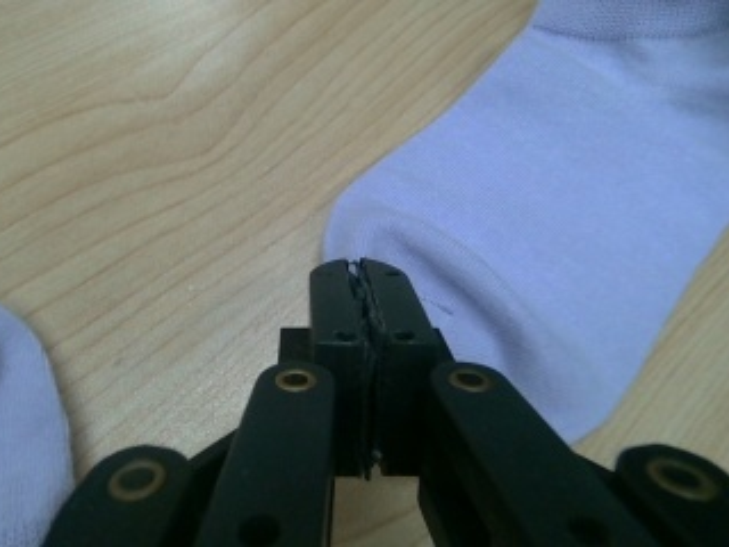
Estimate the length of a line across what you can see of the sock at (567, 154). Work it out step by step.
True span ≈ 8.1 cm
Edge pixels: (474, 85), (704, 257)
Span in pixels = √((704 - 474)² + (257 - 85)²) = 287 px
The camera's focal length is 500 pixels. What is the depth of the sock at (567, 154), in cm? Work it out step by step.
Distance from the camera = focal length × true span / span in pixels = 500 × 8.1 / 287 = 14.1 cm
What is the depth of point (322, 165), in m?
0.141
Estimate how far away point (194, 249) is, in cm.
12.8
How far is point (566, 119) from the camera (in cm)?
14.8
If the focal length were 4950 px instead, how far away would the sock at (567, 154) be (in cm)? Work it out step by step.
Distance from the camera = focal length × true span / span in pixels = 4950 × 8.1 / 287 = 139.7 cm
